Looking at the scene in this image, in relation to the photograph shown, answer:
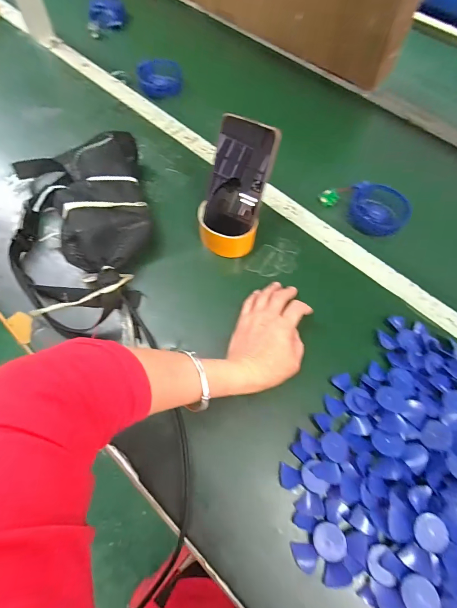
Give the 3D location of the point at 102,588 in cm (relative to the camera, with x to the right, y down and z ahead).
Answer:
(-32.1, 72.9, 81.7)

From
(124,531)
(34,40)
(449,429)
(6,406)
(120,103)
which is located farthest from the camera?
(124,531)

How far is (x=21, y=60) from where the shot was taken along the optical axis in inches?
25.81

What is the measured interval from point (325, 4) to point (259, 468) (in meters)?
0.80

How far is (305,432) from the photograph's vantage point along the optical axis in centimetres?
36.7

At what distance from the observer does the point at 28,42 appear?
0.68 metres

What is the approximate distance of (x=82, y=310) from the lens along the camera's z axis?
0.44m

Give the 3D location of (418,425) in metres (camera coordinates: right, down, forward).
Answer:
(0.210, 0.135, 0.353)

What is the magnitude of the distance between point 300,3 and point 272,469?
32.68 inches

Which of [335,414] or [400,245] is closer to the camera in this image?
[335,414]

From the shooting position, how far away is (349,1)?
1.860 ft

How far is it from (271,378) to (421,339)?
207 millimetres

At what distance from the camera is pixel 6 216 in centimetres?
49.9

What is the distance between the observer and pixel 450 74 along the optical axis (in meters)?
0.72

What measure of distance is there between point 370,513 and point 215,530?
15.8cm

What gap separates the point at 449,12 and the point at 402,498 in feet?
3.77

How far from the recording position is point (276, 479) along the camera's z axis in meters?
0.35

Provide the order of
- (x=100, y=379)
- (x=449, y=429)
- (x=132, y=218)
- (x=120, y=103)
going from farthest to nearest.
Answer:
(x=120, y=103) > (x=132, y=218) > (x=449, y=429) > (x=100, y=379)

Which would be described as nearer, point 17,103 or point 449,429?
point 449,429

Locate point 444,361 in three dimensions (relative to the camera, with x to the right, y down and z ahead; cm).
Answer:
(26.3, 7.1, 39.0)

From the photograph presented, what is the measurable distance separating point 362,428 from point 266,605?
0.20 meters

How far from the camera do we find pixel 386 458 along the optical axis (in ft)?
1.11

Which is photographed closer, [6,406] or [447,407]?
[6,406]
